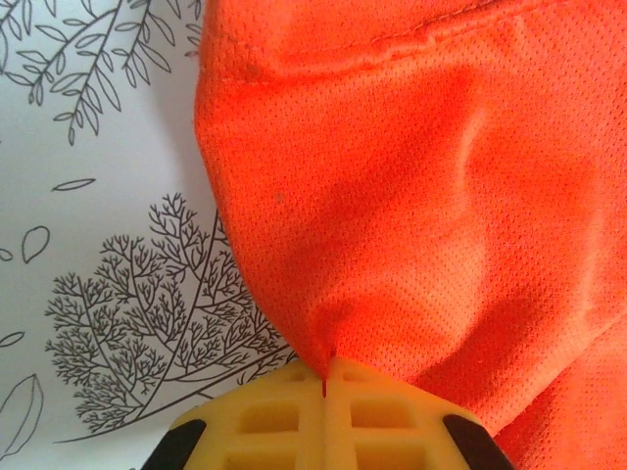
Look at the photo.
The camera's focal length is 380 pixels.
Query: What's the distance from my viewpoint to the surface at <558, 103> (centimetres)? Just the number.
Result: 9
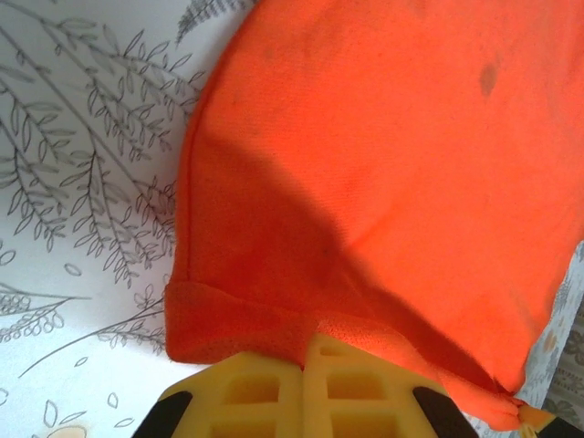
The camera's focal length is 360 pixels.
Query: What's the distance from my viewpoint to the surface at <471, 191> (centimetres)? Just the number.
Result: 26
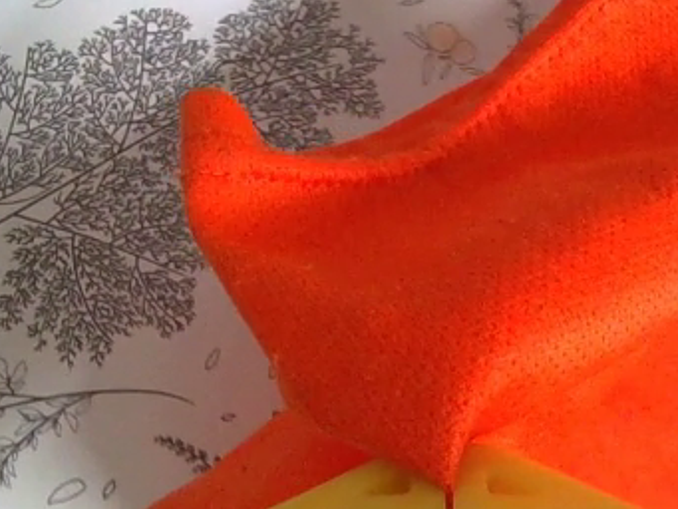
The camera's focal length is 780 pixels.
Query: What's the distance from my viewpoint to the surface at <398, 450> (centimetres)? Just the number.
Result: 9
